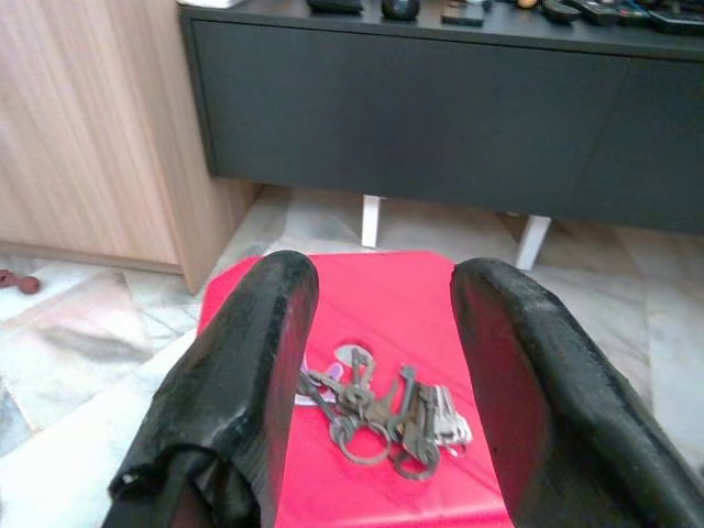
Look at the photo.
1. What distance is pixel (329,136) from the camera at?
0.875 m
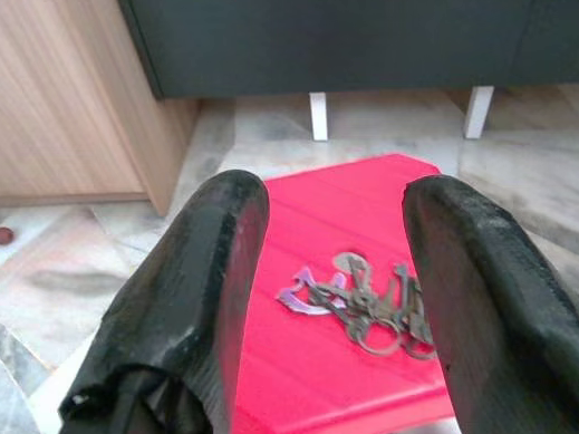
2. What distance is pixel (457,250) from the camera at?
0.071 m
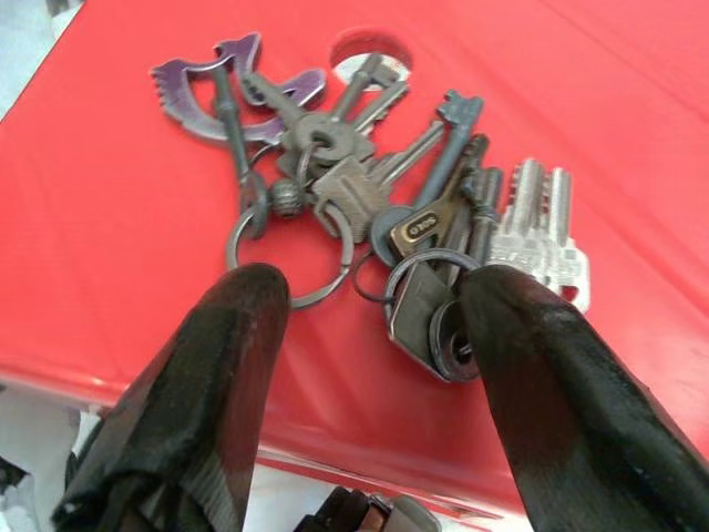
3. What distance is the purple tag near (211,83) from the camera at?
0.157 m
